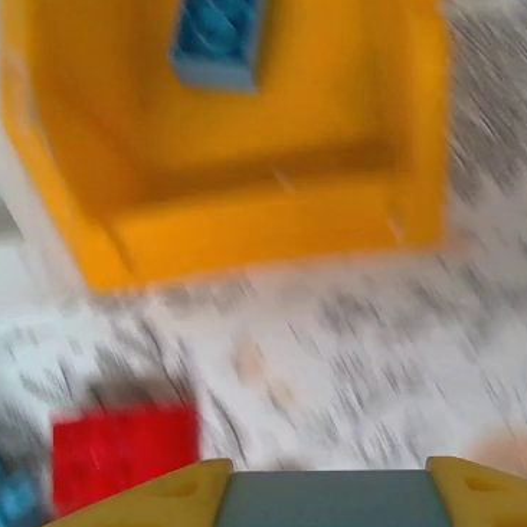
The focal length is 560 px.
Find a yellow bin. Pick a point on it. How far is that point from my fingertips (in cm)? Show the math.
Where the fingertips would meet: at (329, 487), depth ≈ 9.3 cm
Yellow bin: at (166, 180), depth ≈ 22.4 cm
Forward = object depth - fingertip depth = 22.4 - 9.3 = 13.1 cm
Right of the fingertips ≈ -6.3 cm
Down from the fingertips ≈ -7.2 cm
Total distance = sqrt(forward^2 + right^2 + down^2) = sqrt(13.1^2 + (-6.3)^2 + (-7.2)^2) = 16.2 cm
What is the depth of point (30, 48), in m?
0.157
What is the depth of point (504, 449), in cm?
20.0
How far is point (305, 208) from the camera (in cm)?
18.3
